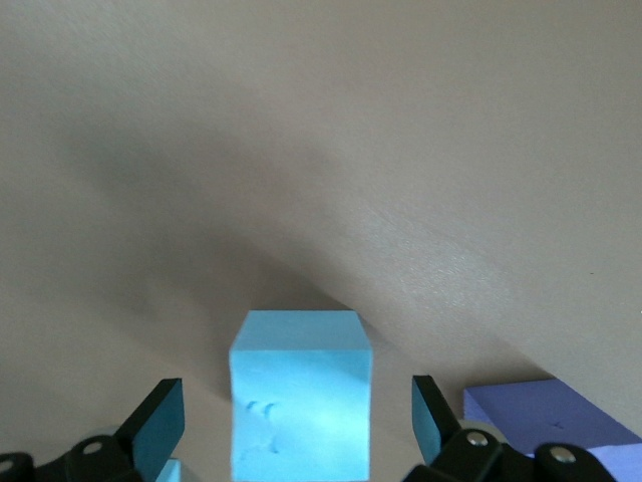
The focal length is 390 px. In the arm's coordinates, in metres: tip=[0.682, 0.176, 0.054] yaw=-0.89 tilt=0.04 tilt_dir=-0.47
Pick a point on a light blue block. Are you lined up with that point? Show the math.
Light blue block: at (299, 364)
Spot straight below the gripper: (297, 384)
Error right in the picture ≈ 0.001 m
Error up in the picture ≈ 0.011 m
Picture right, in the arm's axes = (cos(yaw), sin(yaw)) = (cos(-0.89), sin(-0.89)) = (0.629, -0.777)
Picture up, in the arm's axes = (-sin(yaw), cos(yaw)) = (0.777, 0.629)
Move = error right × picture right + error up × picture up = 0.001 × (0.629, -0.777) + 0.011 × (0.777, 0.629) = (0.009, 0.006) m
Target = tip + move = (0.682, 0.176) + (0.009, 0.006) = (0.691, 0.182) m
Length of the move = √(0.009² + 0.006²) = 0.011 m
Lined up (within 0.02 m)? 0.011 < 0.02, so yes
